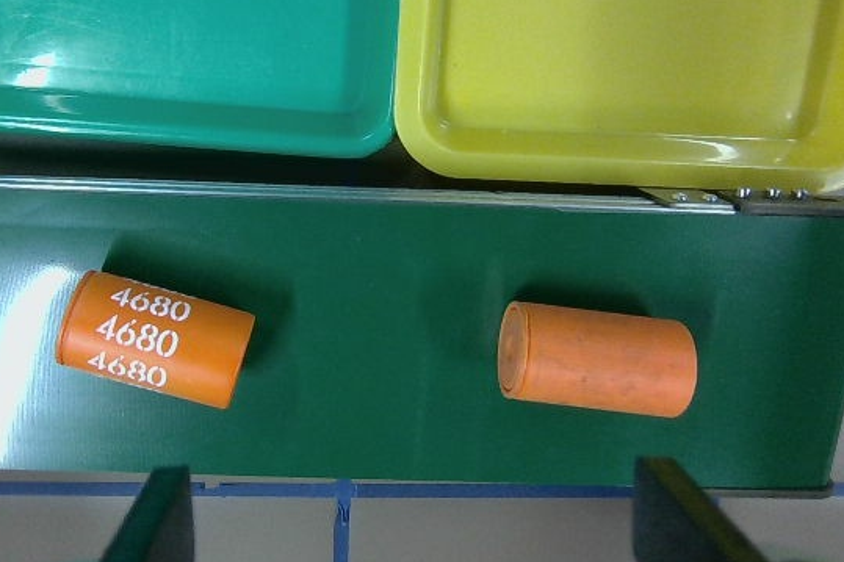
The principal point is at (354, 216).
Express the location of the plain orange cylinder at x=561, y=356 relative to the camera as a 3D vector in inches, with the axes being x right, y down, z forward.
(3.7, 2.5, 13.1)
